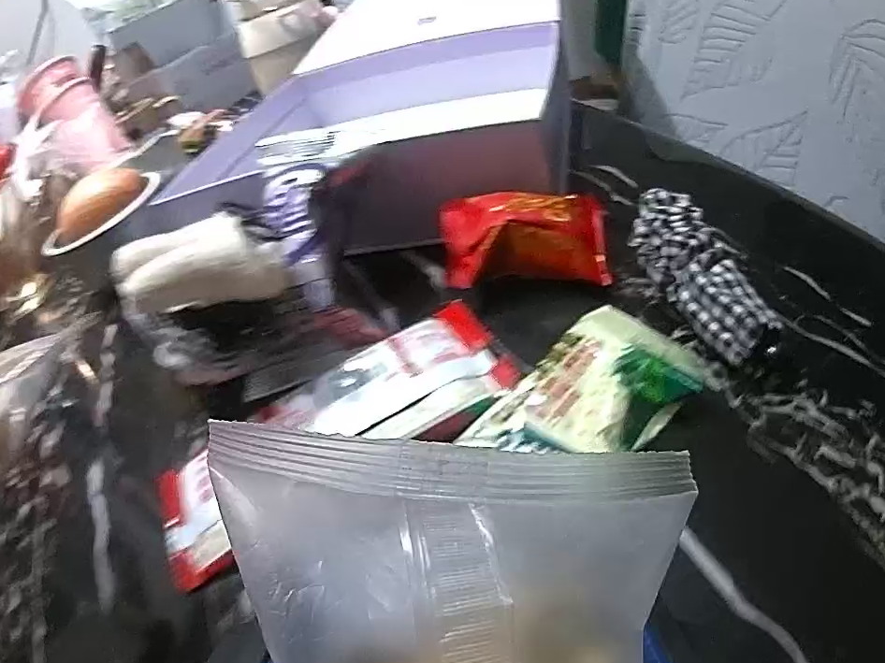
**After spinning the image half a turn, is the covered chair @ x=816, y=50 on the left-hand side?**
yes

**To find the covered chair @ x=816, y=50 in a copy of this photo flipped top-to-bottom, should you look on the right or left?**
right

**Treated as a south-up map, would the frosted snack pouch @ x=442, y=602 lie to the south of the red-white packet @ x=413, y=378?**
no

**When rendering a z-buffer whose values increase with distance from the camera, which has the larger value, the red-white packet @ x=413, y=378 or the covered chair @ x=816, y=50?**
the covered chair

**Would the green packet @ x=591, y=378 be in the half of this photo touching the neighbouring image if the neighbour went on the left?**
no

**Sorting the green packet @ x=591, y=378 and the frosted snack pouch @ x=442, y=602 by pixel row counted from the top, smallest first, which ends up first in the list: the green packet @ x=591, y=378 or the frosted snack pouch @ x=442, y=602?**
the green packet

